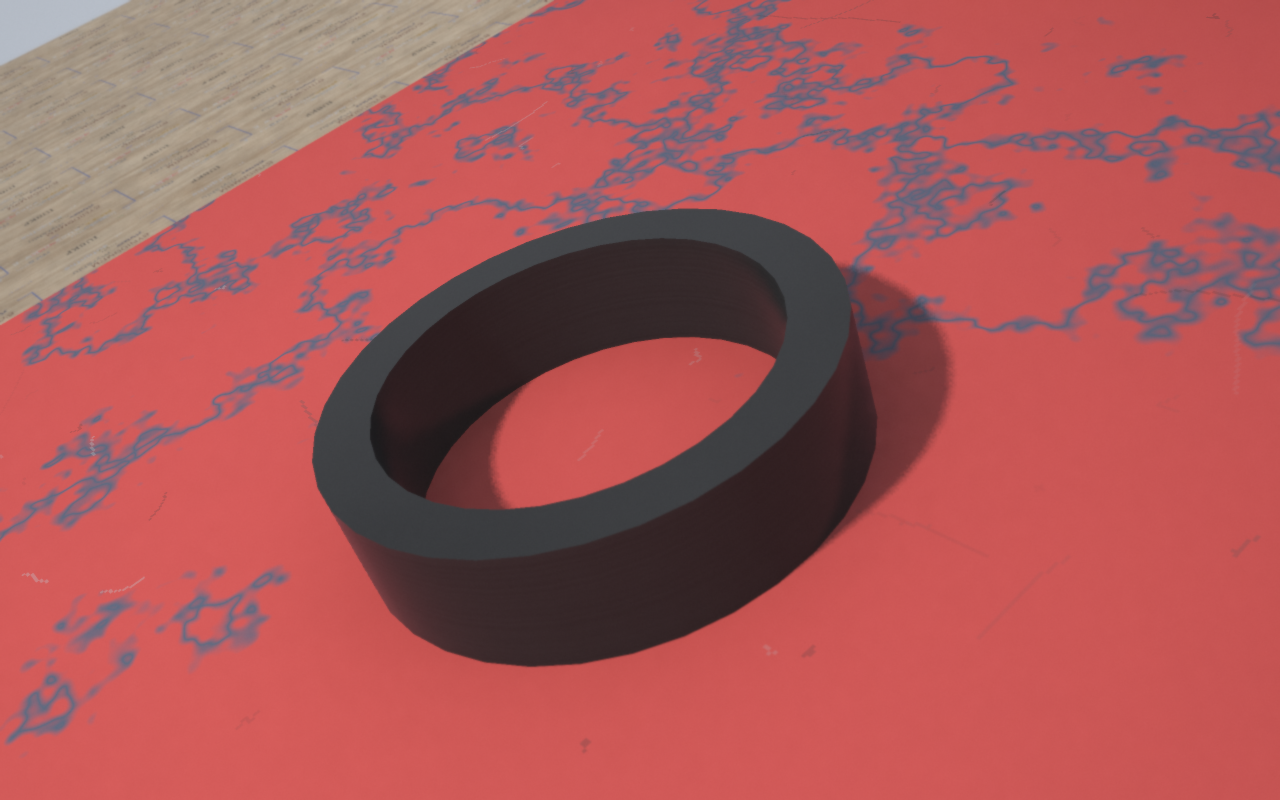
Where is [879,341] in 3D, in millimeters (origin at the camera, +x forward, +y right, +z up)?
(245, 45, 11)

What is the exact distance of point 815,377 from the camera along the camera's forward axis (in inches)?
7.94

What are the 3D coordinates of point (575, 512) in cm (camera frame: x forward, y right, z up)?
(19.3, -1.0, -1.7)

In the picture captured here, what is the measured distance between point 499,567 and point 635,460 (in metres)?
0.053

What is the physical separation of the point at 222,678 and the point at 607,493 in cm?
8.1

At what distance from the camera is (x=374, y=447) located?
0.741 ft

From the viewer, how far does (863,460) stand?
215 mm

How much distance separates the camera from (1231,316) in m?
0.222

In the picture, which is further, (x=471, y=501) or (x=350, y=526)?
(x=471, y=501)

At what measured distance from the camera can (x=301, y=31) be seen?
11.185ft

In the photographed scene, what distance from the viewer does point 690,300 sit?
258mm

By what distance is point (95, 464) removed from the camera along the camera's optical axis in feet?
0.968

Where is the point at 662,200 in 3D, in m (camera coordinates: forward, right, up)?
(0.316, 0.005, 0.049)

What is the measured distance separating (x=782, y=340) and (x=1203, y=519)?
0.082 meters

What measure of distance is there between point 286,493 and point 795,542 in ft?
0.373

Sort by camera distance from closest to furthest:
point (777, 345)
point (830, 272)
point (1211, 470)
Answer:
point (1211, 470) < point (830, 272) < point (777, 345)

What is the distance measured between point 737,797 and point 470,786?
0.134 feet

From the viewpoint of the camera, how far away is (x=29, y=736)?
22.7 centimetres

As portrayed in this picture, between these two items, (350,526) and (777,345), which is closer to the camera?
(350,526)

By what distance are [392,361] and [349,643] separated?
0.177ft

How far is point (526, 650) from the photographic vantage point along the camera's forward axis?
202mm

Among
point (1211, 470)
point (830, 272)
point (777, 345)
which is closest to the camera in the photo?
point (1211, 470)
